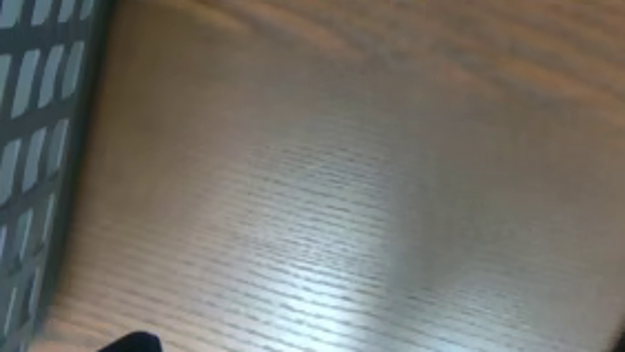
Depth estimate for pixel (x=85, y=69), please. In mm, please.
368mm, roughly.
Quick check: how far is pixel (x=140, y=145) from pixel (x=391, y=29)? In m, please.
Best guess: 0.145m.
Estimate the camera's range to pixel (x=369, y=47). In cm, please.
Estimated at 36.8cm.
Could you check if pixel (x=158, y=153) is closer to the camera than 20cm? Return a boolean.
false
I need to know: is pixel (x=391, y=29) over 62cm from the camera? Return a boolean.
false
